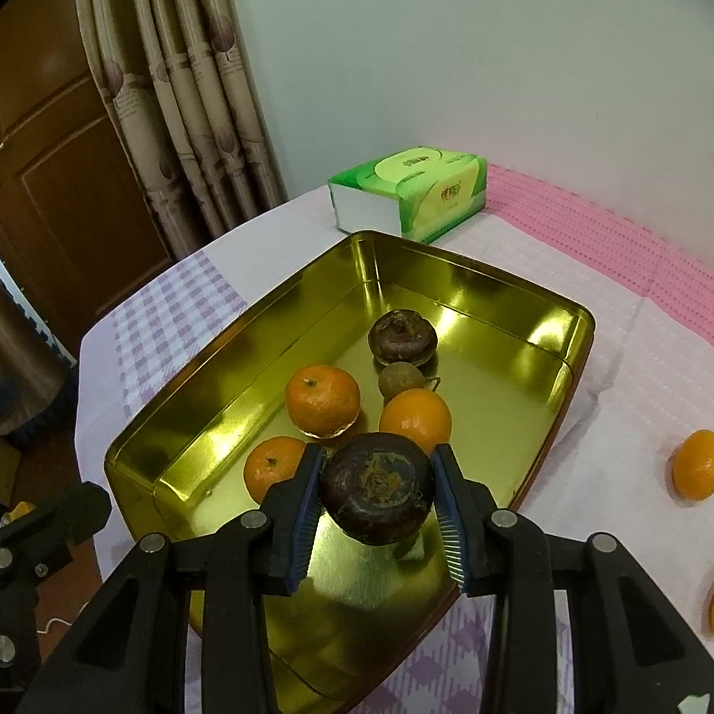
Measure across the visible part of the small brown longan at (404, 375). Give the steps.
Actual size ≈ 2.4 cm
Edges: (378, 386), (419, 370)
Size in pixels = √((419 - 378)² + (386 - 370)²) = 44 px
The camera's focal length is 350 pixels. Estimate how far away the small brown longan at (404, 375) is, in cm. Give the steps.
Depth = focal length × actual size / size in pixels = 350 × 2.4 / 44 = 19.1 cm
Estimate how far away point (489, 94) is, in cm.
34.4
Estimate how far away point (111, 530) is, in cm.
16.8
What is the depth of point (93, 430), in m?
0.224
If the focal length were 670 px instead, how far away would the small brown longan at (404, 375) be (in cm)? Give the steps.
Depth = focal length × actual size / size in pixels = 670 × 2.4 / 44 = 36.5 cm
